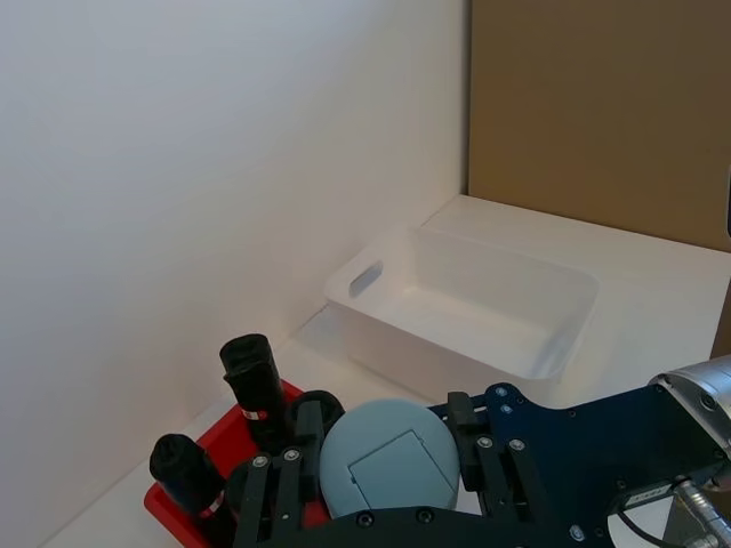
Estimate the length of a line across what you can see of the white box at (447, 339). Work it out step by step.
True span: about 22.2 cm
Opposite edges: (430, 399), (476, 242)
Span in pixels = sqrt((476 - 430)^2 + (399 - 242)^2) = 164 px
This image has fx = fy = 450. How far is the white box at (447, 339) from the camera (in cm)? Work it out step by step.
Distance = focal length * true span / span in pixels = 450 * 22.2 / 164 = 60.9 cm
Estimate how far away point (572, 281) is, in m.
0.562
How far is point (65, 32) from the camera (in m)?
0.355
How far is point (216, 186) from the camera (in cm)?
50.4
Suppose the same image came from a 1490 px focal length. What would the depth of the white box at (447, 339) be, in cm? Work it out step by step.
Distance = focal length * true span / span in pixels = 1490 * 22.2 / 164 = 201.7 cm
